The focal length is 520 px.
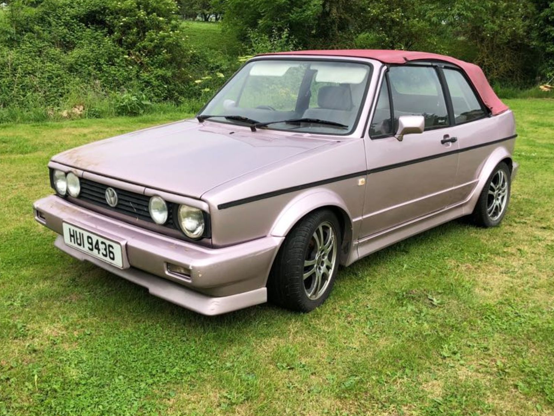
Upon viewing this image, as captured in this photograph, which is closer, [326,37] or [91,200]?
[91,200]

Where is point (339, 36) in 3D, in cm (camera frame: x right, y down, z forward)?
(261, -715, 2157)

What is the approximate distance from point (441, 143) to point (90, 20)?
15355 millimetres

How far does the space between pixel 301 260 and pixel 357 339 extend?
0.56 meters

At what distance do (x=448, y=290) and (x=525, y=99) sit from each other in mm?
15309

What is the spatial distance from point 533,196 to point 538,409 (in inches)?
164

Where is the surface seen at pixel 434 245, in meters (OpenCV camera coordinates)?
(1.36, 0.33, 4.54)

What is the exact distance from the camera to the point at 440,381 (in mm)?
2697

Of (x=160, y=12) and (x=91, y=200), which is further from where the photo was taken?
(x=160, y=12)

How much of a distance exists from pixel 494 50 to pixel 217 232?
19469mm

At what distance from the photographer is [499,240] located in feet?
15.5

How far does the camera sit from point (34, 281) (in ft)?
11.9

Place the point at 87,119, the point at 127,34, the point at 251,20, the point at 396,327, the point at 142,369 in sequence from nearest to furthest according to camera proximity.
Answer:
the point at 142,369, the point at 396,327, the point at 87,119, the point at 127,34, the point at 251,20

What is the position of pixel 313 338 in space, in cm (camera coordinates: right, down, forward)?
(21, 75, 302)

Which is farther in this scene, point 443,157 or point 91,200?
point 443,157

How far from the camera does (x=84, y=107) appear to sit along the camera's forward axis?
11843 millimetres

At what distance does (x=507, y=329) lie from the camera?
3208mm

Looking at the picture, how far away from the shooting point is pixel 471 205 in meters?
4.72

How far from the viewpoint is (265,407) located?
2.46 metres

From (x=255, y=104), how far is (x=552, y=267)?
2676 millimetres

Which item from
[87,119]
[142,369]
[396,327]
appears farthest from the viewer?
[87,119]

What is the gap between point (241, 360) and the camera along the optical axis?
2.79m

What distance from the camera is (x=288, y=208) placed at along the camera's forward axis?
2.97 m
